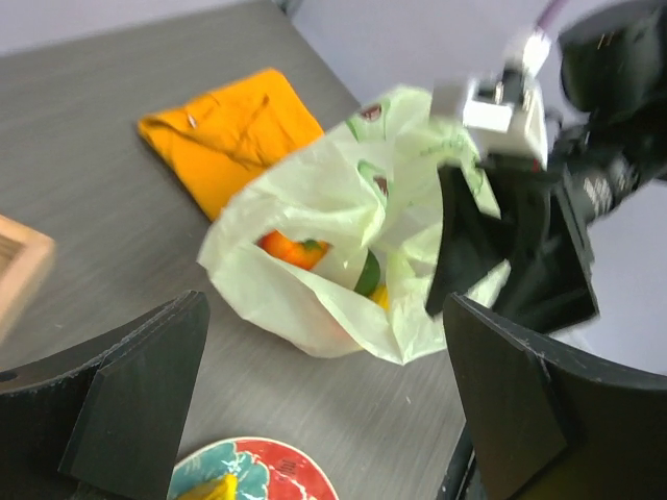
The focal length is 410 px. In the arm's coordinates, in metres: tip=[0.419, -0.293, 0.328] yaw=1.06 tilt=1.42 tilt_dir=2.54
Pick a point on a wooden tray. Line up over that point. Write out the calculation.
Wooden tray: pixel (26, 250)
Going straight down, the gripper lands at: (160, 414)
Offset right in the picture: about -0.134 m
Offset up in the picture: about 0.105 m
Picture right, in the arm's axes = (cos(yaw), sin(yaw)) = (cos(1.06), sin(1.06)) = (0.489, 0.872)
Picture up, in the arm's axes = (-sin(yaw), cos(yaw)) = (-0.872, 0.489)
Move = offset right * picture right + offset up * picture up = -0.134 * (0.489, 0.872) + 0.105 * (-0.872, 0.489) = (-0.157, -0.066) m
Target = tip + move = (0.419, -0.293) + (-0.157, -0.066) = (0.262, -0.359) m
Distance to move = sqrt((-0.157)^2 + (-0.066)^2) = 0.170 m
Lined up before the move (within 0.02 m)? 0.170 >= 0.02, so no
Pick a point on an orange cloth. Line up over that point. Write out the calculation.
Orange cloth: pixel (219, 141)
Going straight down, the gripper lands at: (160, 414)
Offset right in the picture: about -0.001 m
Offset up in the picture: about 0.302 m
Picture right, in the arm's axes = (cos(yaw), sin(yaw)) = (cos(1.06), sin(1.06)) = (0.489, 0.872)
Picture up, in the arm's axes = (-sin(yaw), cos(yaw)) = (-0.872, 0.489)
Move = offset right * picture right + offset up * picture up = -0.001 * (0.489, 0.872) + 0.302 * (-0.872, 0.489) = (-0.264, 0.147) m
Target = tip + move = (0.419, -0.293) + (-0.264, 0.147) = (0.155, -0.146) m
Distance to move = sqrt((-0.264)^2 + 0.147^2) = 0.302 m
Lined up before the move (within 0.02 m)? 0.302 >= 0.02, so no
